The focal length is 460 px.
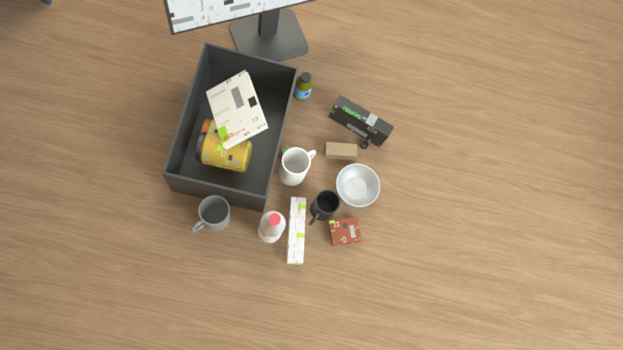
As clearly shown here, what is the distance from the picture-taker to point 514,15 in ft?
5.379

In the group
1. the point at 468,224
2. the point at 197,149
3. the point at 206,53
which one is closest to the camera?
the point at 197,149

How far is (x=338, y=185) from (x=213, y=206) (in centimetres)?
35.7

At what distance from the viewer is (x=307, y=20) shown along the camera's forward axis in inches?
59.11

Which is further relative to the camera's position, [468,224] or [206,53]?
[468,224]

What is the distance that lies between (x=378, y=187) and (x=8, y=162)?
101.2cm

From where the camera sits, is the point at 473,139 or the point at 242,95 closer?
the point at 242,95

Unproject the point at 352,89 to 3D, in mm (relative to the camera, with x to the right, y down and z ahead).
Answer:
(128, -269, 1455)

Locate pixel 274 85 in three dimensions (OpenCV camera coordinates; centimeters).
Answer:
(-10.8, -26.7, 136.6)

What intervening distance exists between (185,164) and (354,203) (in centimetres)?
49.2

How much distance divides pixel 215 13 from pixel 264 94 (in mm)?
278

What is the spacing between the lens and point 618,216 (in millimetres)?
1476

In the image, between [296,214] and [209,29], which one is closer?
[296,214]

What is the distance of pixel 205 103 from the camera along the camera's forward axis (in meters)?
1.363

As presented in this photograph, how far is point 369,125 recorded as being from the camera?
1.325 m

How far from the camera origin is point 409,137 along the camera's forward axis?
1.439 metres

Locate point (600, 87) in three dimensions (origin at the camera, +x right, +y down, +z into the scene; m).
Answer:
(1.008, -0.304, 1.609)

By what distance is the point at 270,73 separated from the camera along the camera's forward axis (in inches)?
51.39

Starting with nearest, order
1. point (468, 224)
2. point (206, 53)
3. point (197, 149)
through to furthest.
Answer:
point (197, 149)
point (206, 53)
point (468, 224)

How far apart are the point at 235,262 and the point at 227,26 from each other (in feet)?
2.419

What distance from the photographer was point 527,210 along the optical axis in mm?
1432

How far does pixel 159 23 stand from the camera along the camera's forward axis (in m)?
1.417

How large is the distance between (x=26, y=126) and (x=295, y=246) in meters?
0.808
